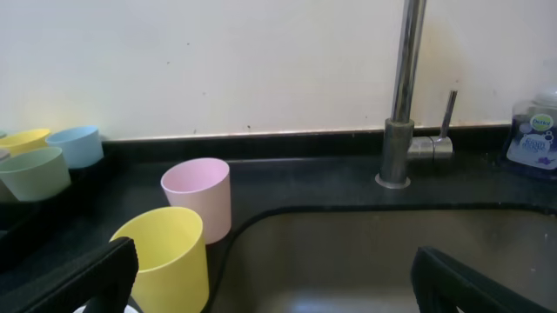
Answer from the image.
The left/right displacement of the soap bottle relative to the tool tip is 0.340 m right.
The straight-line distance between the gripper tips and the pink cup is 0.199 m.
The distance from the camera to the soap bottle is 0.378 m.
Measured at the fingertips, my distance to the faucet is 0.310 m.
